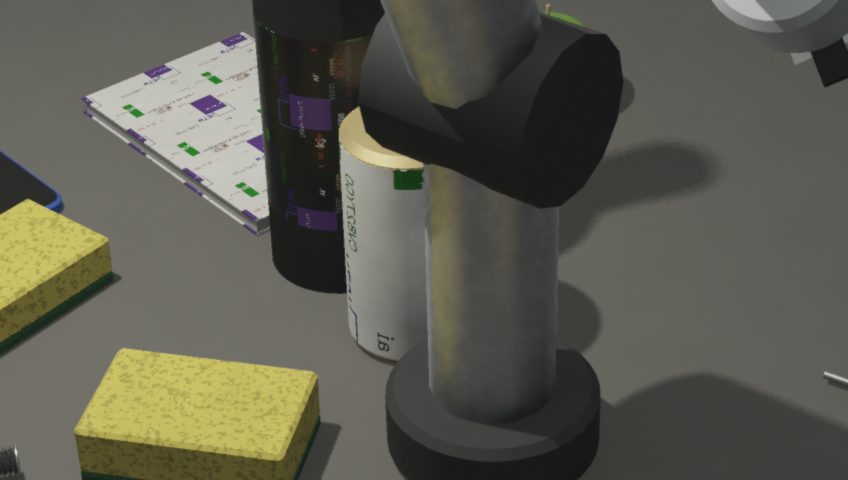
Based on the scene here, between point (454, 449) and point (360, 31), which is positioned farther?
point (360, 31)

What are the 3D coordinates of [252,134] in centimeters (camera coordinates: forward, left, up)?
(119.6, 9.9, 6.1)

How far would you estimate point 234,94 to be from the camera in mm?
1233

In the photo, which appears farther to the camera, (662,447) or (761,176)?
(761,176)

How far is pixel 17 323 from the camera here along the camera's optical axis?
3.439ft

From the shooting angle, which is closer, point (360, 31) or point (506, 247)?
point (506, 247)

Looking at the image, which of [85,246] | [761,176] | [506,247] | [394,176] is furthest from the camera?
[761,176]

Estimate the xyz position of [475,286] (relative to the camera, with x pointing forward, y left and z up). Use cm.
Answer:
(89.8, -2.2, -2.0)

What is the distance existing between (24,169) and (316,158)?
0.220 meters

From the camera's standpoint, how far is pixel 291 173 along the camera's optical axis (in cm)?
104.9

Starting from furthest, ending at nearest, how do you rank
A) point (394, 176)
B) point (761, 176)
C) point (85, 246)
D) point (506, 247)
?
1. point (761, 176)
2. point (85, 246)
3. point (394, 176)
4. point (506, 247)

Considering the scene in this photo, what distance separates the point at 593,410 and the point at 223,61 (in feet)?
1.367

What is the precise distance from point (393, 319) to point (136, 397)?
0.133 m

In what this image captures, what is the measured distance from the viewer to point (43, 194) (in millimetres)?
1153

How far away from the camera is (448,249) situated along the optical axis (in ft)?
2.934

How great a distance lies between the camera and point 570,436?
36.87 inches

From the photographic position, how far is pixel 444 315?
0.918 meters

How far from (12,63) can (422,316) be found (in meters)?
0.403

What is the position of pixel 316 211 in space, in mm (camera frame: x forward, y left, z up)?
(1056, 55, 14)

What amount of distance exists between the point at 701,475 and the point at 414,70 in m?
0.253

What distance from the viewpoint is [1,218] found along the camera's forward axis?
109.7 centimetres

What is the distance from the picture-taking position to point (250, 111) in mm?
1217

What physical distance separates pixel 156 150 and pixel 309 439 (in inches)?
10.59
